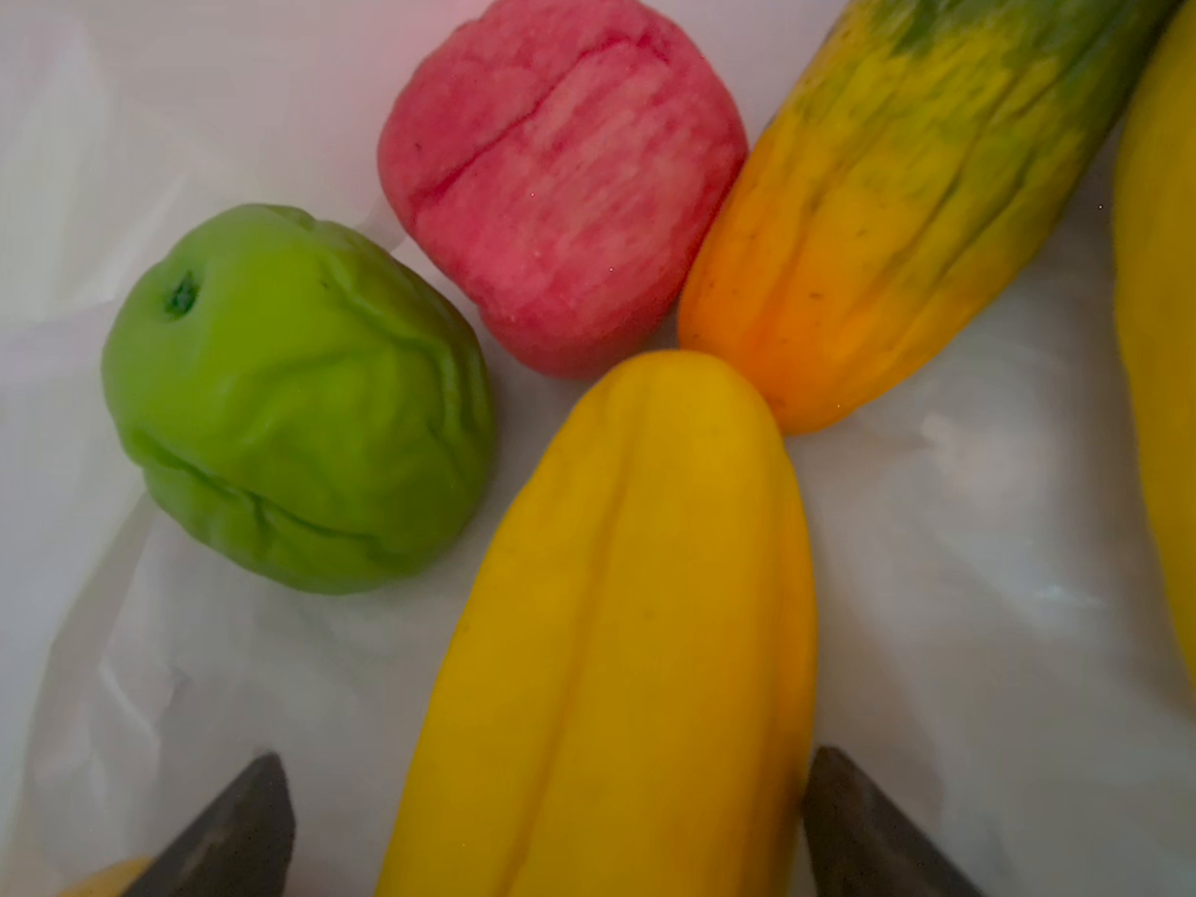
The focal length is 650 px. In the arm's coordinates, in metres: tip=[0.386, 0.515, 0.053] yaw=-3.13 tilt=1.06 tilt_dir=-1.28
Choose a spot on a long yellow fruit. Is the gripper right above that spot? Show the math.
Long yellow fruit: at (614, 655)
Going straight down, the gripper lands at: (535, 787)
Gap right in the picture: about 0.018 m
Gap up in the picture: about 0.013 m
Picture right, in the arm's axes = (cos(yaw), sin(yaw)) = (cos(-3.13), sin(-3.13)) = (-1.000, -0.012)
Picture up, in the arm's axes = (-sin(yaw), cos(yaw)) = (0.012, -1.000)
Move = gap right * picture right + gap up * picture up = 0.018 * (-1.000, -0.012) + 0.013 * (0.012, -1.000) = (-0.018, -0.013) m
Target = tip + move = (0.386, 0.515) + (-0.018, -0.013) = (0.368, 0.502) m
Distance to move = sqrt((-0.018)^2 + (-0.013)^2) = 0.022 m
Lined up (within 0.02 m)? 0.022 >= 0.02, so no
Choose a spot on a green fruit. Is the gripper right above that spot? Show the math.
Green fruit: at (296, 399)
Going straight down, the gripper lands at: (535, 787)
Gap right in the picture: about -0.032 m
Gap up in the picture: about 0.056 m
Picture right, in the arm's axes = (cos(yaw), sin(yaw)) = (cos(-3.13), sin(-3.13)) = (-1.000, -0.012)
Picture up, in the arm's axes = (-sin(yaw), cos(yaw)) = (0.012, -1.000)
Move = gap right * picture right + gap up * picture up = -0.032 * (-1.000, -0.012) + 0.056 * (0.012, -1.000) = (0.033, -0.056) m
Target = tip + move = (0.386, 0.515) + (0.033, -0.056) = (0.419, 0.459) m
Distance to move = sqrt(0.033^2 + (-0.056)^2) = 0.065 m
Lined up (within 0.02 m)? 0.065 >= 0.02, so no
